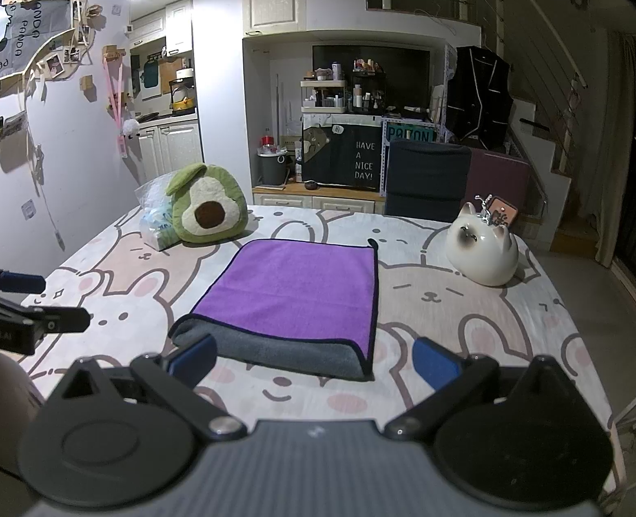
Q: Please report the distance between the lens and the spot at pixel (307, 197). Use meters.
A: roughly 2.376 meters
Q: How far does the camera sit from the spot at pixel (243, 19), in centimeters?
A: roughly 165.8 centimeters
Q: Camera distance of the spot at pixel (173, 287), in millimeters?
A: roughly 536 millimeters
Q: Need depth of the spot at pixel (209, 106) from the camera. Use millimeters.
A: roughly 2100 millimeters
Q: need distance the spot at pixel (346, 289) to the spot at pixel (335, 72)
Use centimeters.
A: roughly 201.2 centimeters
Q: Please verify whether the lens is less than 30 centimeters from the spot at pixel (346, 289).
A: nope
